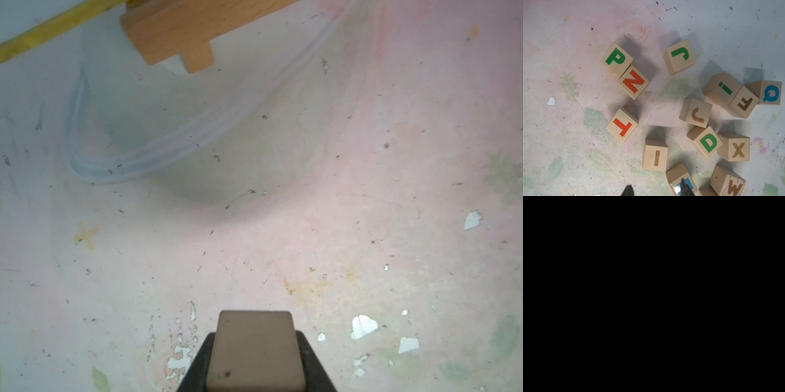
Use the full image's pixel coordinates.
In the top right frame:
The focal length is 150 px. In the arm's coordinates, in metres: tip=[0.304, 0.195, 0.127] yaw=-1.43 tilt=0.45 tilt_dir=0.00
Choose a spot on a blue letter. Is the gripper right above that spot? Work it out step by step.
Blue letter: pixel (675, 176)
Where the gripper would land: (649, 149)
Error right in the picture ≈ 0.035 m
Error up in the picture ≈ -0.037 m
Picture right, in the arm's axes = (cos(yaw), sin(yaw)) = (cos(-1.43), sin(-1.43)) = (0.140, -0.990)
Picture up, in the arm's axes = (-sin(yaw), cos(yaw)) = (0.990, 0.140)
Move = error right * picture right + error up * picture up = 0.035 * (0.140, -0.990) + (-0.037) * (0.990, 0.140) = (-0.032, -0.040) m
Goal = tip + move = (0.304, 0.195) + (-0.032, -0.040) = (0.272, 0.155) m
Length of the move = sqrt((-0.032)^2 + (-0.040)^2) = 0.051 m
Lined up (within 0.02 m)? 0.051 >= 0.02, so no
